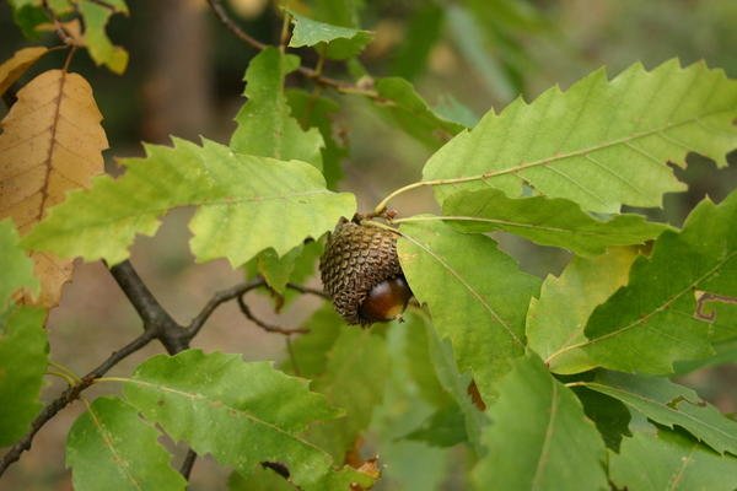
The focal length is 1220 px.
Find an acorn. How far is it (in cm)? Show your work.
Pixel: (364, 274)
Endpoints: (342, 219), (382, 320)
Span in the image = sqrt((382 - 342)^2 + (320 - 219)^2) = 109 px
True span: about 2.8 cm
Depth = focal length * true span / span in the image = 1220 * 2.8 / 109 = 31.3 cm
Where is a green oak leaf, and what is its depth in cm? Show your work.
Pixel: (213, 195)
Endpoints: (23, 239), (350, 195)
Span in the image = sqrt((350 - 23)^2 + (239 - 195)^2) = 330 px
True span: about 7.3 cm
Depth = focal length * true span / span in the image = 1220 * 7.3 / 330 = 27.0 cm
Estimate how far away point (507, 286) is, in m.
0.29
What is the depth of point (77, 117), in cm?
30.3
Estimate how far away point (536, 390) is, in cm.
26.4
